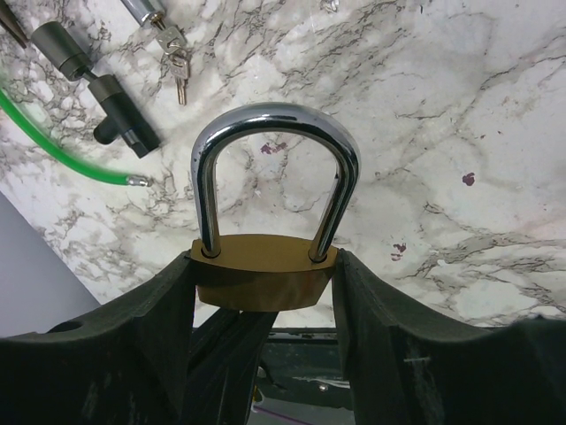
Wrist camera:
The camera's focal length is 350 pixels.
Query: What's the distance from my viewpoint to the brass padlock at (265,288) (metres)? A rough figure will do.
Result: 0.14
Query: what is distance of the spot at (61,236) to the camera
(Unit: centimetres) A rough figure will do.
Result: 56
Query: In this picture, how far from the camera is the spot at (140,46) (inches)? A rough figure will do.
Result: 11
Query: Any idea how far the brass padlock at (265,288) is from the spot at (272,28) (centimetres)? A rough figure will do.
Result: 18
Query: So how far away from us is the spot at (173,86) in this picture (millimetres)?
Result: 291
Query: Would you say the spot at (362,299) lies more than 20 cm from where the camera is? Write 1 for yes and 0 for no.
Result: 0
